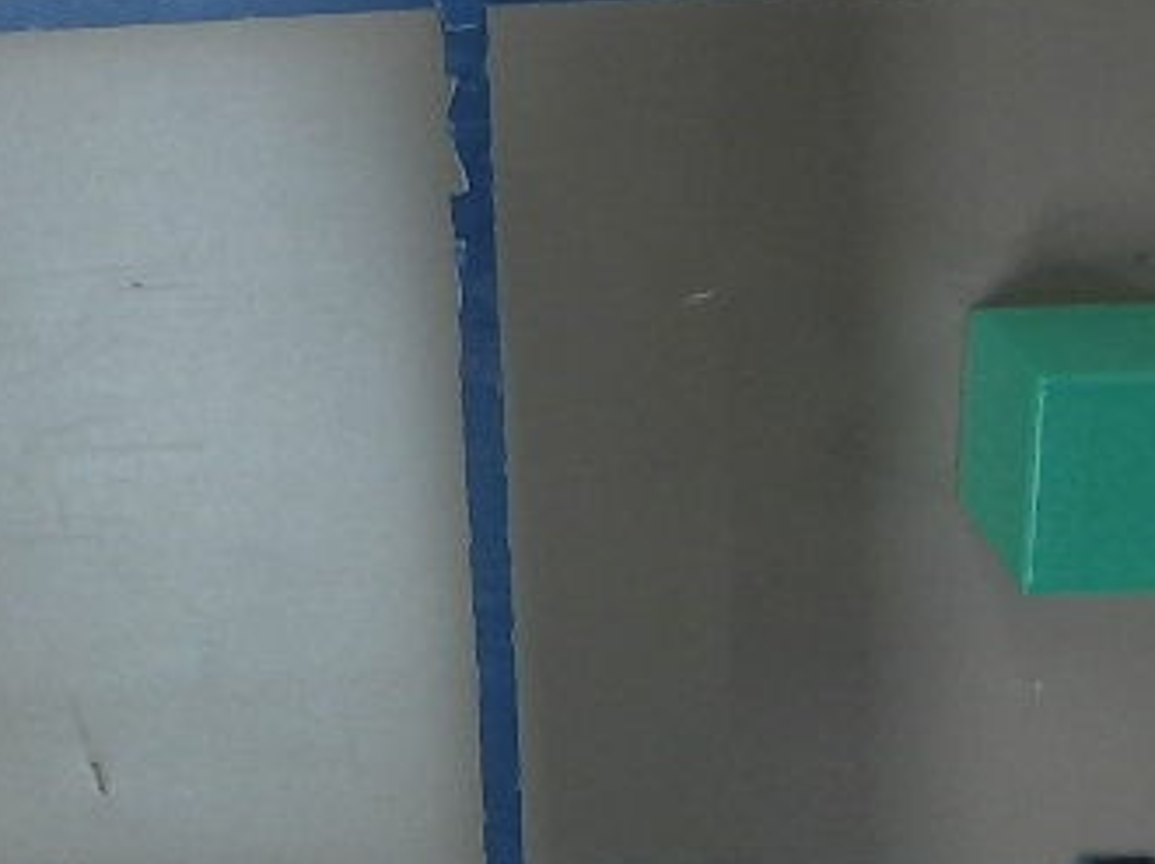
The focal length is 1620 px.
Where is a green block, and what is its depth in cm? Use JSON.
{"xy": [1114, 418], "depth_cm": 32.9}
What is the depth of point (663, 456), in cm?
38.7
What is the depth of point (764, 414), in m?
0.383
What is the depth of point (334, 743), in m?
0.412
